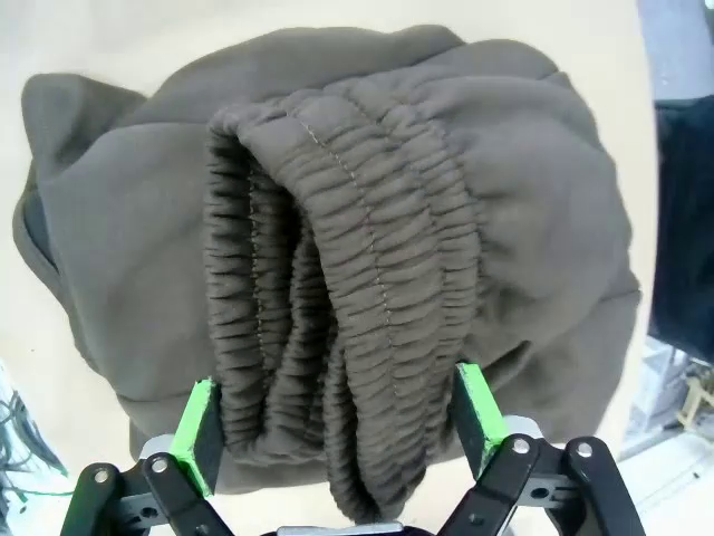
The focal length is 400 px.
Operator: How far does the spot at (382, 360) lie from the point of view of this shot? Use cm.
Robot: about 10.7 cm
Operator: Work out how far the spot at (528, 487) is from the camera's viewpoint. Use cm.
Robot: about 8.4 cm
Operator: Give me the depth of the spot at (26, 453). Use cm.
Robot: about 46.3 cm
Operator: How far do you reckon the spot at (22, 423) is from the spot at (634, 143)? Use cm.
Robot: about 81.4 cm
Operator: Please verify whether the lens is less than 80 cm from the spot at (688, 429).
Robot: no
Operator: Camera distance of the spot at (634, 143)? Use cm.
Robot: about 25.3 cm
